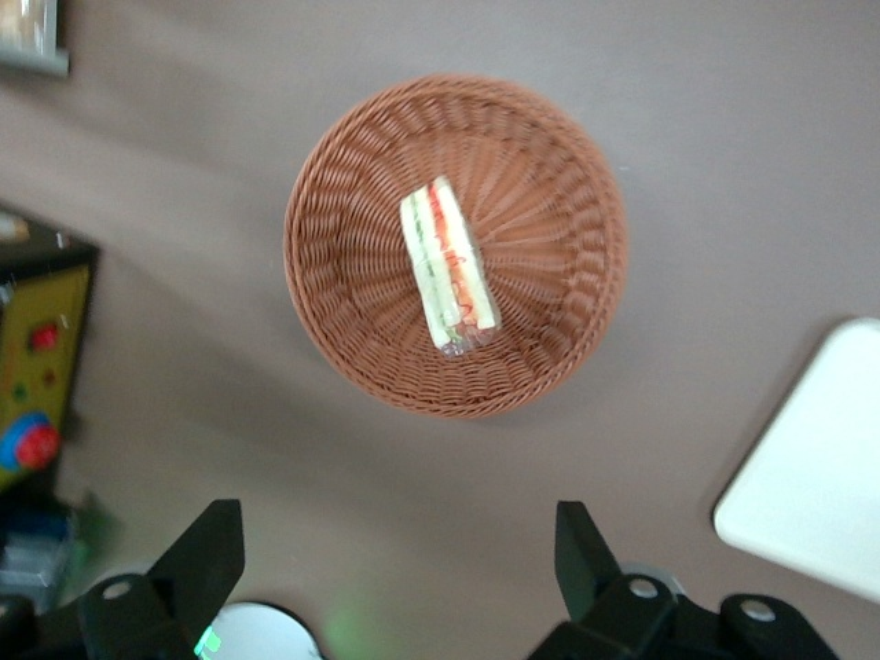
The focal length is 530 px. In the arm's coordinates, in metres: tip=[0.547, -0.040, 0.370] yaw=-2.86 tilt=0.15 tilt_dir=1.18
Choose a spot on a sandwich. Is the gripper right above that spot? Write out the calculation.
Sandwich: at (447, 268)
Spot straight below the gripper: (456, 314)
Error right in the picture ≈ -0.009 m
Error up in the picture ≈ 0.030 m
Picture right, in the arm's axes = (cos(yaw), sin(yaw)) = (cos(-2.86), sin(-2.86)) = (-0.961, -0.278)
Picture up, in the arm's axes = (-sin(yaw), cos(yaw)) = (0.278, -0.961)
Move = error right × picture right + error up × picture up = -0.009 × (-0.961, -0.278) + 0.030 × (0.278, -0.961) = (0.017, -0.026) m
Target = tip + move = (0.547, -0.040) + (0.017, -0.026) = (0.564, -0.066) m
Length of the move = √(0.017² + (-0.026)²) = 0.031 m
Lined up (within 0.02 m)? 0.031 ≥ 0.02, so no
